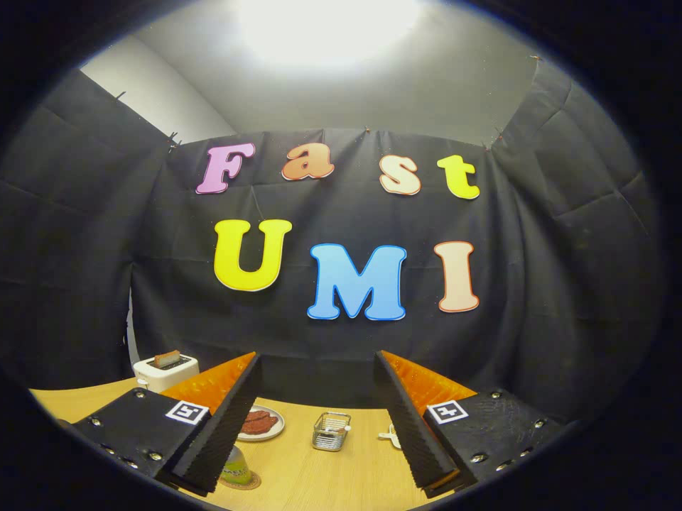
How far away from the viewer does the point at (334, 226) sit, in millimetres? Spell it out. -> eight hundred thirteen millimetres
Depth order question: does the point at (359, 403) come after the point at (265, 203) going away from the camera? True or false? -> false
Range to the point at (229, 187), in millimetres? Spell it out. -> eight hundred eighty-five millimetres
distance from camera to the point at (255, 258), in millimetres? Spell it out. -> seven hundred eighty-five millimetres
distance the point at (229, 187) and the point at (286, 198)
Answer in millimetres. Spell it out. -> two hundred eighty-six millimetres
